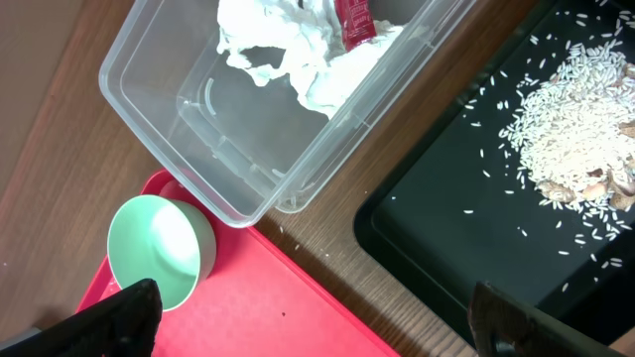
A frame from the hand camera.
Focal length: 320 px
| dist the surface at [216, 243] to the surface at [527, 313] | 323 mm. |
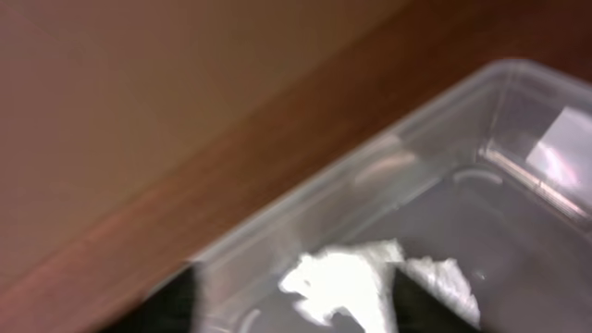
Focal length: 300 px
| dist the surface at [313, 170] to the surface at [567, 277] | 224 mm. |
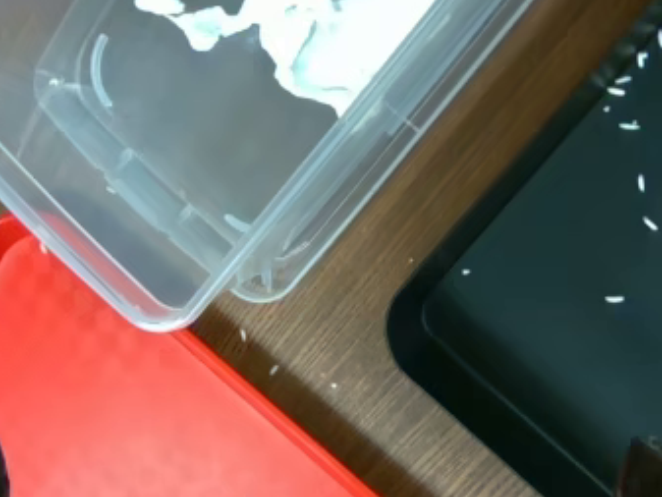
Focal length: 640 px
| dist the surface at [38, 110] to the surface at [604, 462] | 323 mm. |
